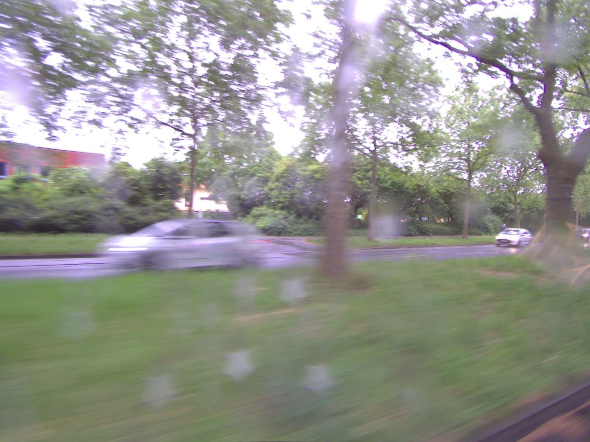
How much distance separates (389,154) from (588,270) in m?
20.5

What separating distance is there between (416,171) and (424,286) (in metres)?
31.6

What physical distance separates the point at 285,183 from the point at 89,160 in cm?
1736

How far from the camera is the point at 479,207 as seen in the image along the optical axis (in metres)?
47.3

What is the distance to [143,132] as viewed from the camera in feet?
67.4

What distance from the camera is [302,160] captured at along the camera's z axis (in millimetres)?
28696

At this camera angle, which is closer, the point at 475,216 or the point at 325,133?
the point at 325,133

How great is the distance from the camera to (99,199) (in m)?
21.8

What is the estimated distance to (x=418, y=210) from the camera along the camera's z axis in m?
45.6

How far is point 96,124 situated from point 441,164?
26180mm

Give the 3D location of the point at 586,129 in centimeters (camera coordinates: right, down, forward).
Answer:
(838, -254, 1086)

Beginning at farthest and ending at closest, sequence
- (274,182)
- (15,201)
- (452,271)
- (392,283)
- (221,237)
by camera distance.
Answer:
(274,182)
(15,201)
(221,237)
(452,271)
(392,283)

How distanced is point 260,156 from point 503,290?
3041cm

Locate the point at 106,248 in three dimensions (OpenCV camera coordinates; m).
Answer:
(-7.36, 1.01, 13.86)

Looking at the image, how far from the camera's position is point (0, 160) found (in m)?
29.5

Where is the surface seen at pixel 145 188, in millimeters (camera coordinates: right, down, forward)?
(-10591, -2247, 25332)

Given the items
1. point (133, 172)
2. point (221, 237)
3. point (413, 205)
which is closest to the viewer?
point (221, 237)

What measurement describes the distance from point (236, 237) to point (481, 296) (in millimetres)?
6555

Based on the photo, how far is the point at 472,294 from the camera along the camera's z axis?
550 cm

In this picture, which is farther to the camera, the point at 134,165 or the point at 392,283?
the point at 134,165

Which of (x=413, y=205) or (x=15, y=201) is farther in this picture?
(x=413, y=205)

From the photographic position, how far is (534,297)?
17.6 feet

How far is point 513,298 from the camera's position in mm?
5131
